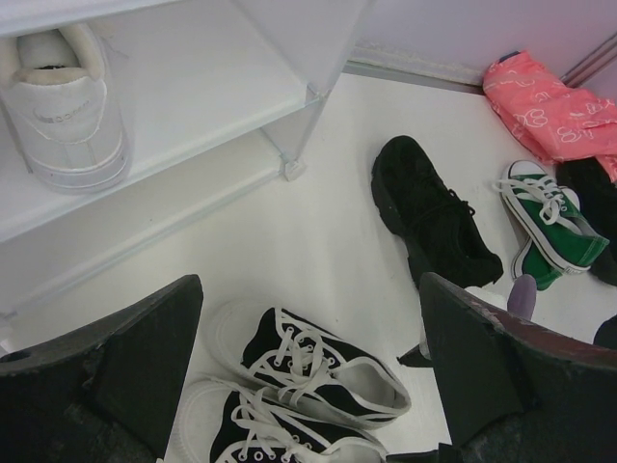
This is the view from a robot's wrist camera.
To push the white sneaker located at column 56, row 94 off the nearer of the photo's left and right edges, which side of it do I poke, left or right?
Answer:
Right
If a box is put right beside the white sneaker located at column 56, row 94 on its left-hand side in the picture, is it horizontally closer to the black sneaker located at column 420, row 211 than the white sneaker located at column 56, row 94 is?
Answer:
No
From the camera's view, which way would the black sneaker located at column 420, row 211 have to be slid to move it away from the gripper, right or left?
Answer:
Right
